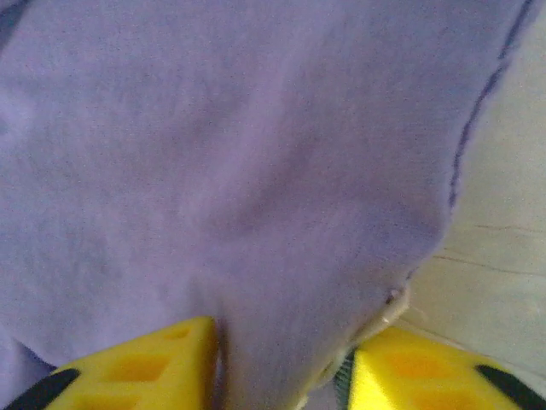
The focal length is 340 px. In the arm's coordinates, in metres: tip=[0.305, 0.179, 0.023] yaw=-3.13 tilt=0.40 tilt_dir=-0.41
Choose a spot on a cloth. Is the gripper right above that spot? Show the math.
Cloth: at (241, 162)
Going straight down, the gripper lands at: (274, 332)
Offset right in the image ≈ -0.009 m
Offset up in the image ≈ 0.046 m
Image right, in the arm's axes = (cos(yaw), sin(yaw)) = (cos(-3.13), sin(-3.13)) = (-1.000, -0.012)
Image up, in the arm's axes = (-sin(yaw), cos(yaw)) = (0.012, -1.000)
Move = offset right × image right + offset up × image up = -0.009 × (-1.000, -0.012) + 0.046 × (0.012, -1.000) = (0.010, -0.046) m
Goal = tip + move = (0.305, 0.179) + (0.010, -0.046) = (0.315, 0.133) m
Length of the move = √(0.010² + (-0.046)²) = 0.047 m
Lined up (within 0.02 m)? 0.047 ≥ 0.02, so no
